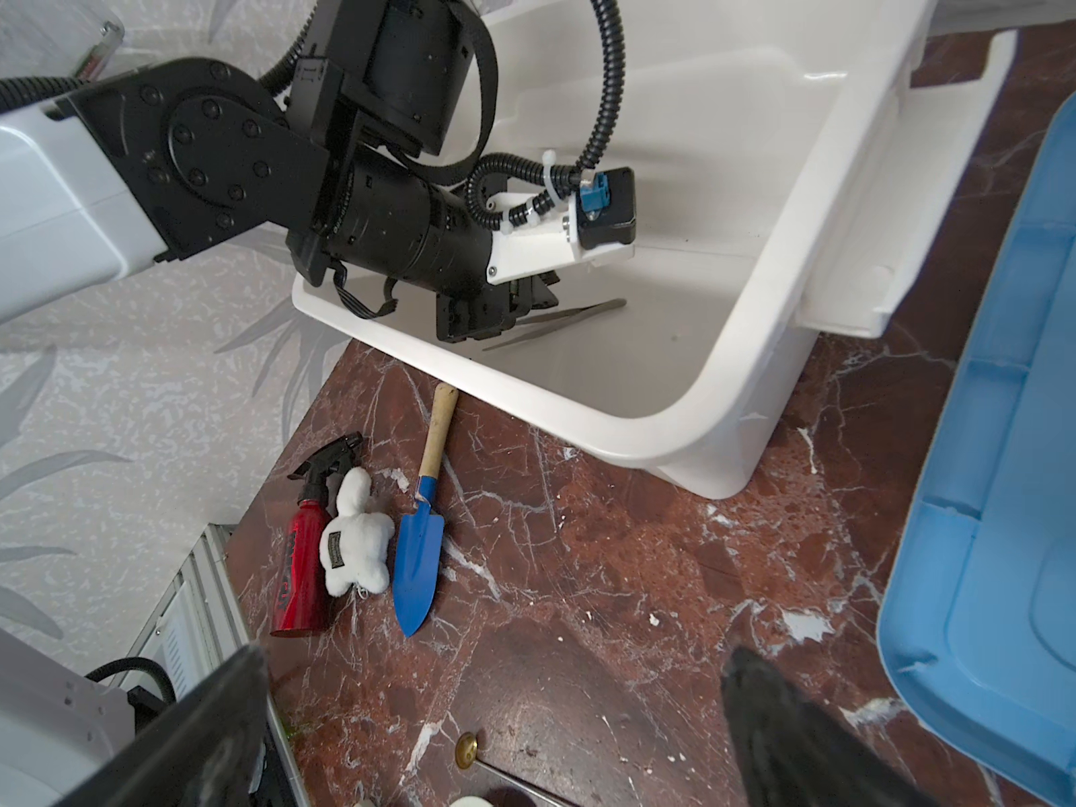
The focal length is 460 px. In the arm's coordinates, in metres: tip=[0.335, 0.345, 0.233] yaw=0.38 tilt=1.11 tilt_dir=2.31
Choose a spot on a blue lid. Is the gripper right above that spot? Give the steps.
Blue lid: pixel (1013, 626)
Going straight down, the gripper lands at: (713, 677)
Offset right in the image ≈ 0.127 m
Offset up in the image ≈ 0.016 m
Image right, in the arm's axes = (cos(yaw), sin(yaw)) = (cos(0.38), sin(0.38)) = (0.929, 0.371)
Image up, in the arm's axes = (-sin(yaw), cos(yaw)) = (-0.371, 0.929)
Move = offset right × image right + offset up × image up = 0.127 × (0.929, 0.371) + 0.016 × (-0.371, 0.929) = (0.112, 0.062) m
Target = tip + move = (0.335, 0.345) + (0.112, 0.062) = (0.447, 0.407) m
Length of the move = √(0.112² + 0.062²) = 0.128 m
Lined up (within 0.02 m)? 0.128 ≥ 0.02, so no
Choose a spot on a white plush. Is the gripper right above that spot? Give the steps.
White plush: pixel (364, 530)
Going straight down, the gripper lands at: (713, 677)
Offset right in the image ≈ -0.258 m
Offset up in the image ≈ 0.112 m
Image right, in the arm's axes = (cos(yaw), sin(yaw)) = (cos(0.38), sin(0.38)) = (0.929, 0.371)
Image up, in the arm's axes = (-sin(yaw), cos(yaw)) = (-0.371, 0.929)
Move = offset right × image right + offset up × image up = -0.258 × (0.929, 0.371) + 0.112 × (-0.371, 0.929) = (-0.281, 0.008) m
Target = tip + move = (0.335, 0.345) + (-0.281, 0.008) = (0.054, 0.353) m
Length of the move = √((-0.281)² + 0.008²) = 0.281 m
Lined up (within 0.02 m)? 0.281 ≥ 0.02, so no
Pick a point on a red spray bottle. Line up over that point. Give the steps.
Red spray bottle: pixel (300, 615)
Going straight down, the gripper lands at: (713, 677)
Offset right in the image ≈ -0.330 m
Offset up in the image ≈ 0.052 m
Image right, in the arm's axes = (cos(yaw), sin(yaw)) = (cos(0.38), sin(0.38)) = (0.929, 0.371)
Image up, in the arm's axes = (-sin(yaw), cos(yaw)) = (-0.371, 0.929)
Move = offset right × image right + offset up × image up = -0.330 × (0.929, 0.371) + 0.052 × (-0.371, 0.929) = (-0.326, -0.074) m
Target = tip + move = (0.335, 0.345) + (-0.326, -0.074) = (0.009, 0.271) m
Length of the move = √((-0.326)² + (-0.074)²) = 0.334 m
Lined up before moving (within 0.02 m)? 0.334 ≥ 0.02, so no
